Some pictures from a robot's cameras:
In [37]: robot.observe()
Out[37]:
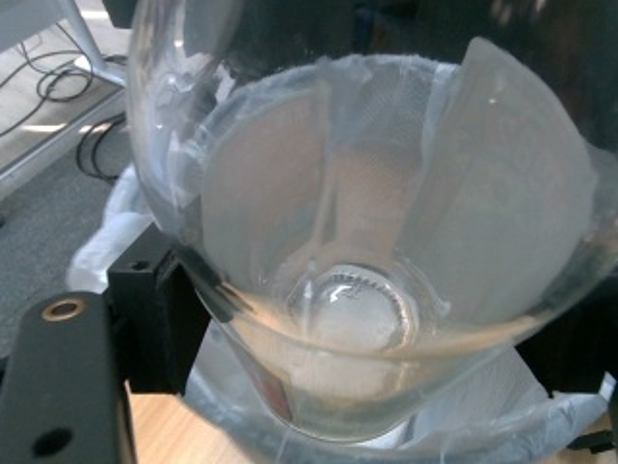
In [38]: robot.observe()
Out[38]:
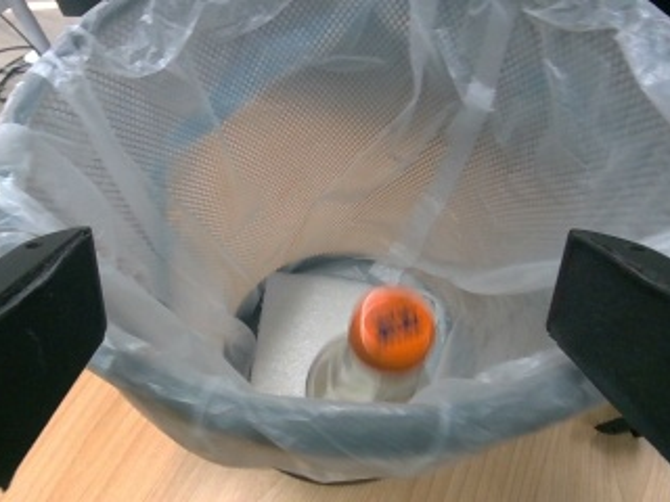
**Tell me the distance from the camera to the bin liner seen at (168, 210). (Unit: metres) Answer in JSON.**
{"answer_m": 0.28}

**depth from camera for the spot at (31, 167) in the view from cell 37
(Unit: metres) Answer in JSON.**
{"answer_m": 1.57}

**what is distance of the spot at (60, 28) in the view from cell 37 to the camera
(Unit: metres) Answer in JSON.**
{"answer_m": 2.10}

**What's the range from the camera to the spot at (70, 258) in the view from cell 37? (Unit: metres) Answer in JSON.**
{"answer_m": 1.31}

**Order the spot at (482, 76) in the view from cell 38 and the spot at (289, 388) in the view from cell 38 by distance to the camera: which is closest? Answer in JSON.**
{"answer": "spot at (482, 76) in the view from cell 38"}

